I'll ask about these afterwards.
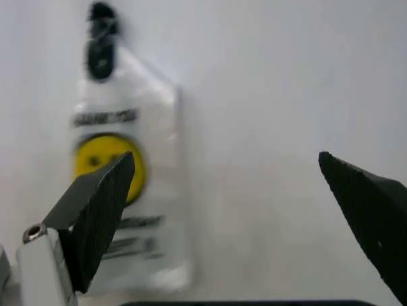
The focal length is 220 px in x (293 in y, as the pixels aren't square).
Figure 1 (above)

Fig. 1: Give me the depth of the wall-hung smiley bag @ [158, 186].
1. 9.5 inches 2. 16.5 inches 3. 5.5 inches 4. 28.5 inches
2.
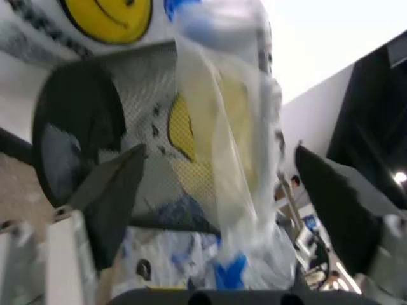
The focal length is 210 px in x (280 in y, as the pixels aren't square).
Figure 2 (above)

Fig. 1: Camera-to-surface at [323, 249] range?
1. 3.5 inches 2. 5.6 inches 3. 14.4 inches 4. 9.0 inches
3.
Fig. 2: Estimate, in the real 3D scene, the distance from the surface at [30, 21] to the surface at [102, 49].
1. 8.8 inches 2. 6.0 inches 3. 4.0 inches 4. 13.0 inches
3.
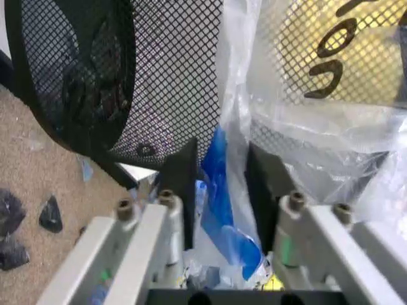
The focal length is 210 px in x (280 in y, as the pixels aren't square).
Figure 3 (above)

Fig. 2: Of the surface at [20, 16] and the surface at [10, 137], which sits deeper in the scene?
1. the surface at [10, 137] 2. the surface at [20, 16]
1.
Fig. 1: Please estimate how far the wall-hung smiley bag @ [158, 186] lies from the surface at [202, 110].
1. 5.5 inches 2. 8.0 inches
1.
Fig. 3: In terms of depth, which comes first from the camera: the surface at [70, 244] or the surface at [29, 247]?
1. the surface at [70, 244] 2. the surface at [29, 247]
2.
